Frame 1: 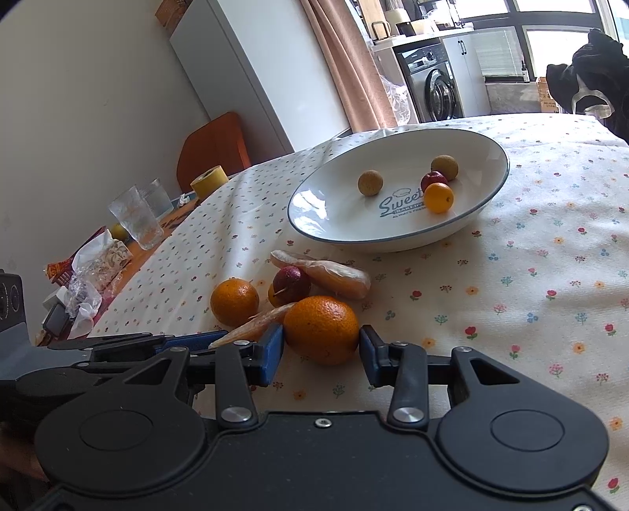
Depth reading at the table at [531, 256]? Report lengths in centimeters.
16.2
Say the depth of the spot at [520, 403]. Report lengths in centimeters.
5.2
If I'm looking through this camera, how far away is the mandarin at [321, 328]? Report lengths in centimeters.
13.0
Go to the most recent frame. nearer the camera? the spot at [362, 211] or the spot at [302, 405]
spot at [302, 405]
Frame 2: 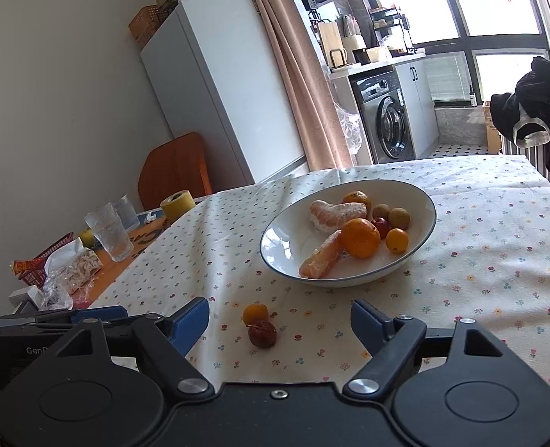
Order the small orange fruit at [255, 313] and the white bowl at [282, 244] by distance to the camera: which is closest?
small orange fruit
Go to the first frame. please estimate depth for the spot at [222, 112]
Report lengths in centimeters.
117.1
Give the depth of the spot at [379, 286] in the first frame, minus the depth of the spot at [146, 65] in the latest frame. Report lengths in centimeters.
-105.7
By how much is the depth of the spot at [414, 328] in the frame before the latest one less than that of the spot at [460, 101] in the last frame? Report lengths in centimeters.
200.2
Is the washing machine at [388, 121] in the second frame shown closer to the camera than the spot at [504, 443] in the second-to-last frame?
No.
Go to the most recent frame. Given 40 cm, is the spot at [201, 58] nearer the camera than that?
No.
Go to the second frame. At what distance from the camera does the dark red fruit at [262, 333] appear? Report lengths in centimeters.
24.3
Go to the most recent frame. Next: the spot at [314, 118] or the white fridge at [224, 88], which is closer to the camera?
white fridge at [224, 88]
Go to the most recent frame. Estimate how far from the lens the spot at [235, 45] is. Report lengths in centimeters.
103.9
